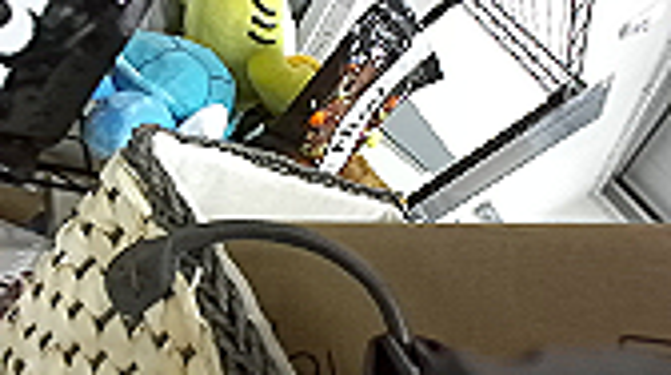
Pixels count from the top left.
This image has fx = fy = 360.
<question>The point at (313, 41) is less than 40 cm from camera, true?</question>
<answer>nope</answer>
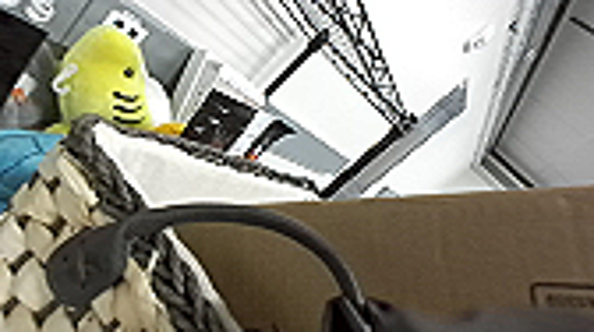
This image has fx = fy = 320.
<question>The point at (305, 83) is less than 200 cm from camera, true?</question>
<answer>yep</answer>
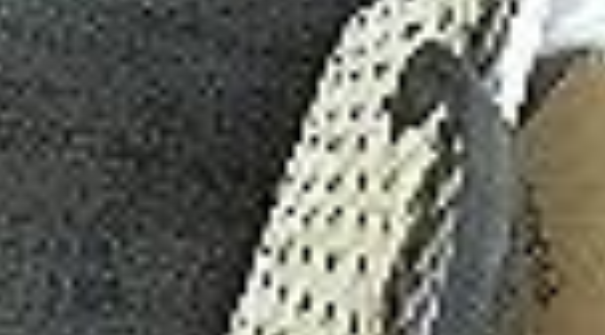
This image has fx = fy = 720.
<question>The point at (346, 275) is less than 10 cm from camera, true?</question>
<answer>nope</answer>
